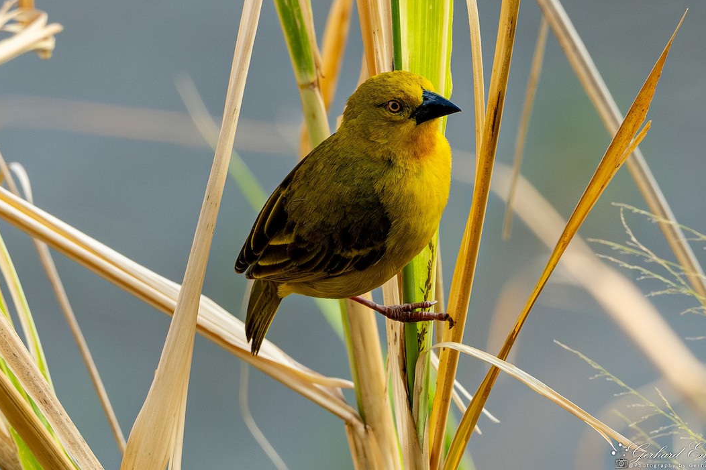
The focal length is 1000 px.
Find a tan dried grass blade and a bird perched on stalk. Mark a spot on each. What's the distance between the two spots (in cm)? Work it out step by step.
Tan dried grass blade: at (47, 271), depth ≈ 47.7 cm
Bird perched on stalk: at (356, 204), depth ≈ 37.9 cm
Gap in the image plane ≈ 15.1 cm
Depth gap = 47.7 - 37.9 = 9.8 cm
Straight-line distance = sqrt(gap in the image plane^2 + depth gap^2) = sqrt(15.1^2 + 9.8^2) = 18.0 cm
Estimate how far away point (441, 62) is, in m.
0.36
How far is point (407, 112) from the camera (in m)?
0.38
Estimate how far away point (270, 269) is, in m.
0.39
